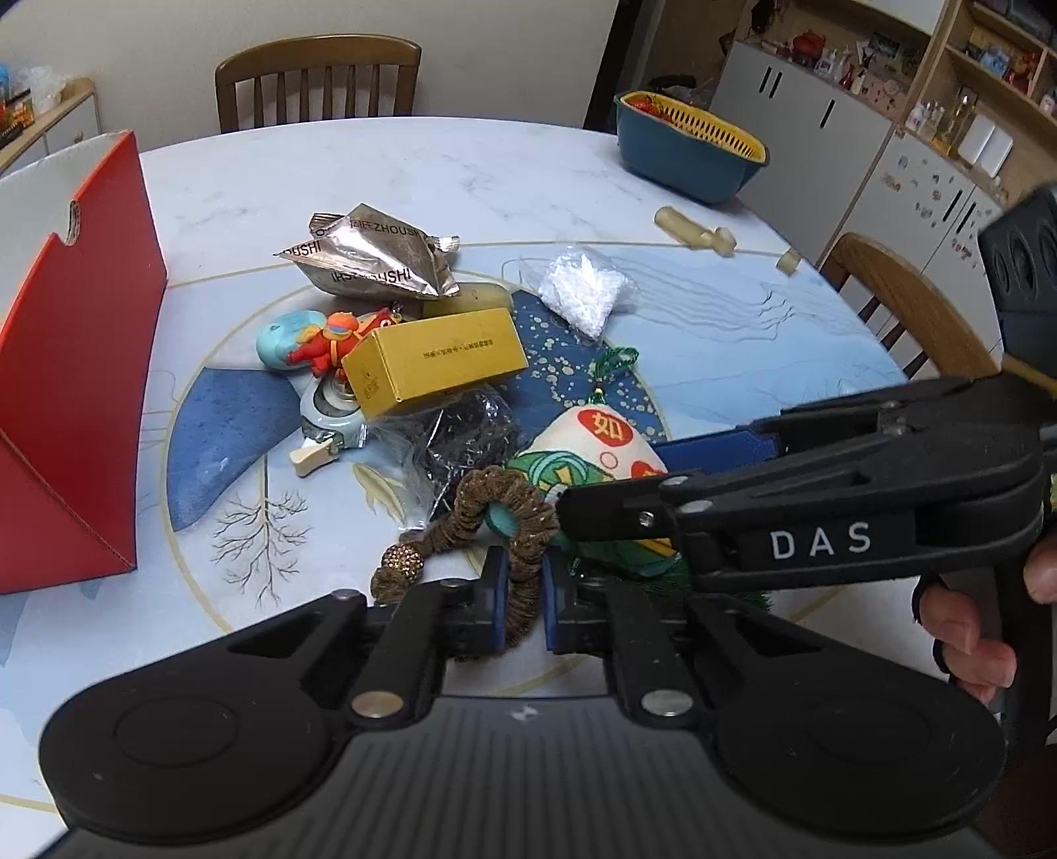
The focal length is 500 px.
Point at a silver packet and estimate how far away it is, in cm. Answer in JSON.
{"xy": [374, 261], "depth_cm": 22.7}
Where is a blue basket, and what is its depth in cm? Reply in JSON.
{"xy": [688, 149], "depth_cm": 40.2}
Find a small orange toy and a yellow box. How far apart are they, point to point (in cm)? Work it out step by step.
Small orange toy: pixel (331, 337), depth ≈ 20.1 cm
Yellow box: pixel (433, 364), depth ≈ 18.8 cm
Gap across the image ≈ 5.1 cm
Depth gap = 20.1 - 18.8 = 1.3 cm
Total distance = sqrt(gap across the image^2 + depth gap^2) = sqrt(5.1^2 + 1.3^2) = 5.3 cm
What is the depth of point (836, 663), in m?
0.059
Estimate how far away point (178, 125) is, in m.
0.758
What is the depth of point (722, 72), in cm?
183.6
